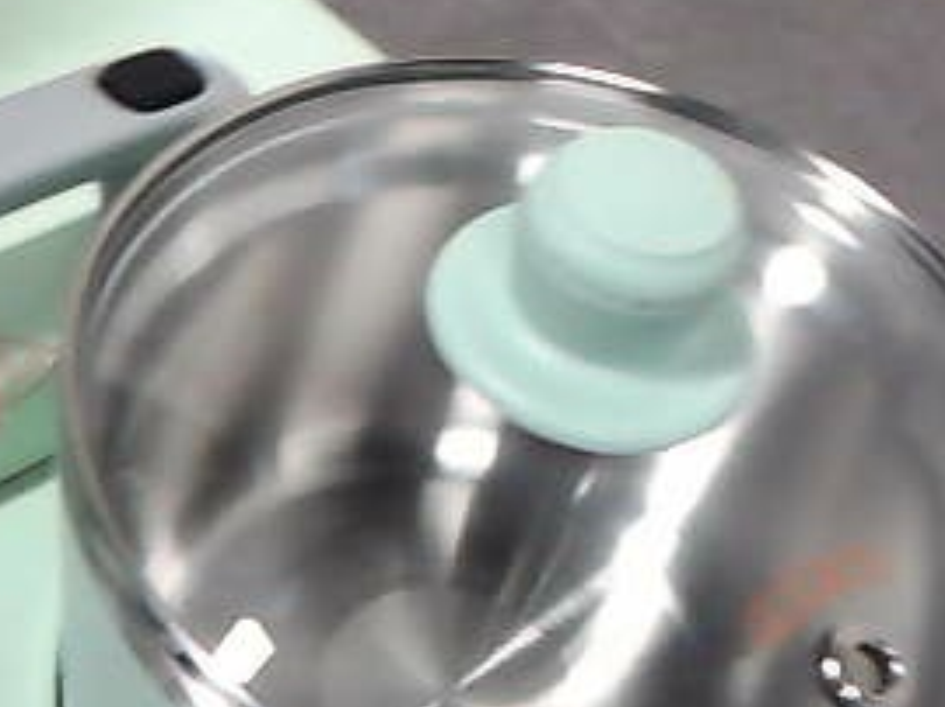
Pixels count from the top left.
<question>Measure the width of the lid knob at (586, 313) from the image. Tell me briefly.</question>
<answer>4.2 cm wide.</answer>
